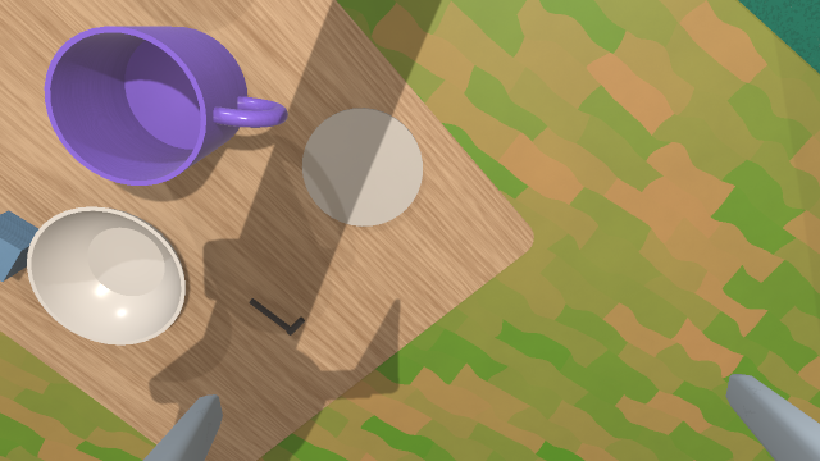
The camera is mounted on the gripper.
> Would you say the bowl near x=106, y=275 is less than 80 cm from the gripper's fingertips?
yes
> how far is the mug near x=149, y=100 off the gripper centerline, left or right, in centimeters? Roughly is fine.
left: 19
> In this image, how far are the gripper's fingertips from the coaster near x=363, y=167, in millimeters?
302
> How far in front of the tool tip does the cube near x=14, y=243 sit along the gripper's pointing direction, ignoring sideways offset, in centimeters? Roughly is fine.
27
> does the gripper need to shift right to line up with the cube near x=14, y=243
no
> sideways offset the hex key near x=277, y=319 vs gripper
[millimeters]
left: 119
